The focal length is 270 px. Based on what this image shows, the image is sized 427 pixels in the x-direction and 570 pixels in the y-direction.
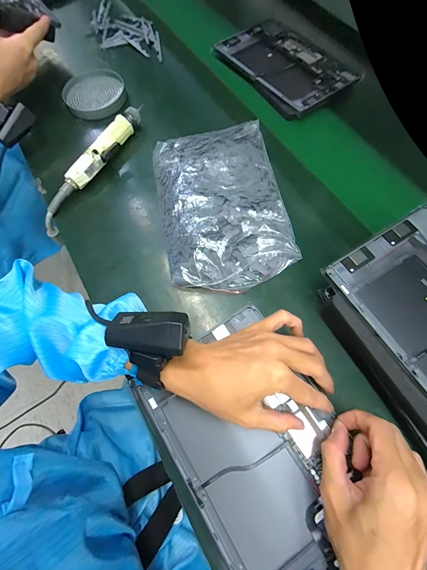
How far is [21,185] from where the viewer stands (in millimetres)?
594

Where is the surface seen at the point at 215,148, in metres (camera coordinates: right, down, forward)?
(0.003, -0.219, 0.432)

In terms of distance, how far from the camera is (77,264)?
0.407 metres

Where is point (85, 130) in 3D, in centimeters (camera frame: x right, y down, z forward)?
(-24.3, -29.4, 51.1)

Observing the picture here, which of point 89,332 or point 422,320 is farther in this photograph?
point 422,320

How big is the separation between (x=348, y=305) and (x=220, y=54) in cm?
56.4

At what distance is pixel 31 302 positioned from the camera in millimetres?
257

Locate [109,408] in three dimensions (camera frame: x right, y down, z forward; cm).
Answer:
(-19.2, 22.7, 49.5)

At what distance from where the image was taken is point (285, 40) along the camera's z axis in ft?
1.842

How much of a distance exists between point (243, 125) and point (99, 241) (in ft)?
0.999

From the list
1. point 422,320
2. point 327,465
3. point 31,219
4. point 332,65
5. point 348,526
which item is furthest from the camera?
point 31,219

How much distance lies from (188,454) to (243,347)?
134 mm

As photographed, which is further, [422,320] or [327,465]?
[422,320]

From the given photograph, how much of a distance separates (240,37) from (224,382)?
0.699 metres

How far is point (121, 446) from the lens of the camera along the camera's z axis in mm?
454

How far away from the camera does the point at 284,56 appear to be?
550mm

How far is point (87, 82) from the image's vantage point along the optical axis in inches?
20.80

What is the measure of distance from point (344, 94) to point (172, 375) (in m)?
0.604

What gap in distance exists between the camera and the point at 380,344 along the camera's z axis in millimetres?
285

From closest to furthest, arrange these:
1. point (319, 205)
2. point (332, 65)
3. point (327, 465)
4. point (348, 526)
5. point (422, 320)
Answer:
point (348, 526)
point (327, 465)
point (422, 320)
point (319, 205)
point (332, 65)

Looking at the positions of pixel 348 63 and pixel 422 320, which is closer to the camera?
pixel 422 320

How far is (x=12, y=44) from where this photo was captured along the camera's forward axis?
1.399 feet

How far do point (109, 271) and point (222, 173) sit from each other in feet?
0.743
